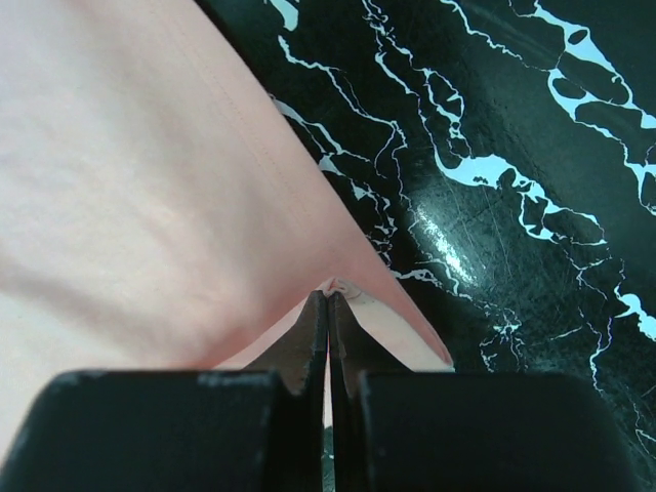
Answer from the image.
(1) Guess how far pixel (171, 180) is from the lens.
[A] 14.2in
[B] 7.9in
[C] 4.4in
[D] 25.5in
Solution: [B] 7.9in
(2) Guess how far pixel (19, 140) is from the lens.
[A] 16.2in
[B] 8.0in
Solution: [B] 8.0in
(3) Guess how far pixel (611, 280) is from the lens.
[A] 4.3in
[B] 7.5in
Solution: [B] 7.5in
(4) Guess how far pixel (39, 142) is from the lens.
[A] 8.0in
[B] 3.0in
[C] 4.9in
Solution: [A] 8.0in
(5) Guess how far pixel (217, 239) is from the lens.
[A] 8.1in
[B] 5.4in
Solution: [A] 8.1in
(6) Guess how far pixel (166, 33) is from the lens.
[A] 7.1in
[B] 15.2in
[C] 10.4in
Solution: [A] 7.1in
